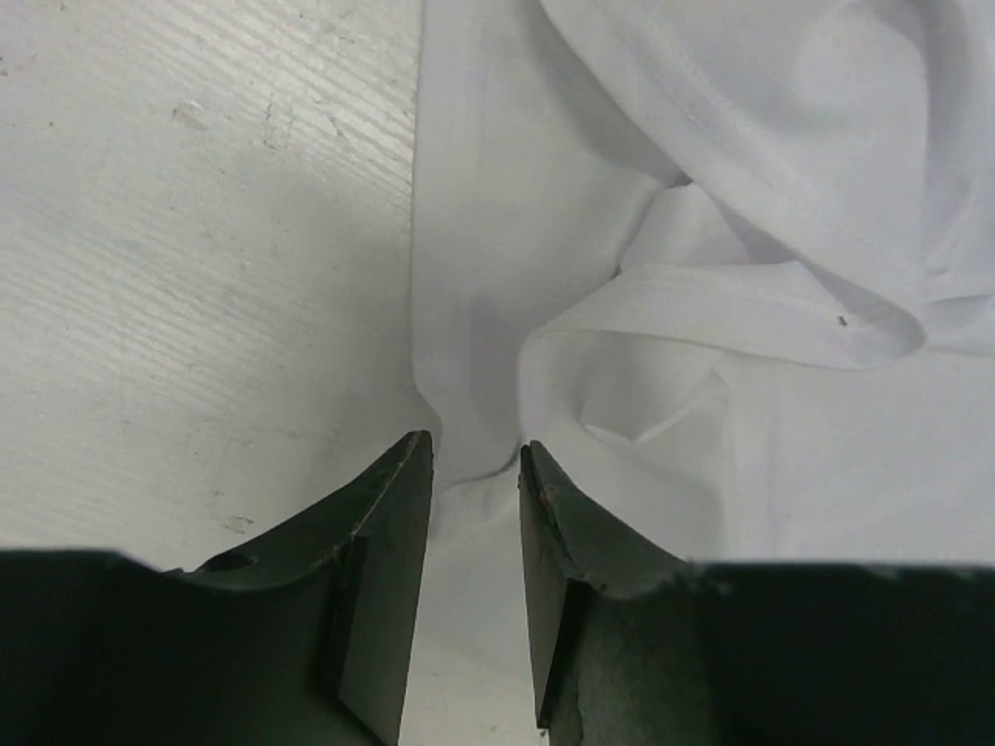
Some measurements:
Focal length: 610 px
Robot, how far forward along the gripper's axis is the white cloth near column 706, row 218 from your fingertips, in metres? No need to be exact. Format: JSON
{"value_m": 0.06}

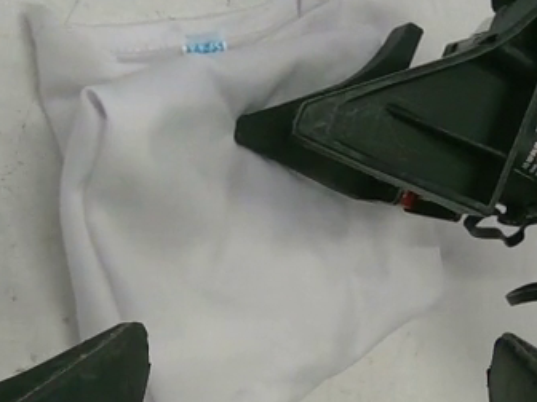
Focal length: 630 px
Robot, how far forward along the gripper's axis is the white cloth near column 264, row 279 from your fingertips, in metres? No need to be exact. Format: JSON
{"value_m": 0.11}

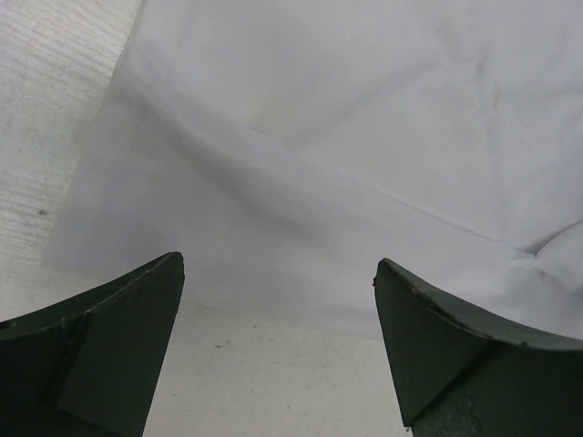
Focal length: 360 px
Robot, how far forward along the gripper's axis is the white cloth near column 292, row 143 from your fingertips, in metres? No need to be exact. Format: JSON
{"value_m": 0.09}

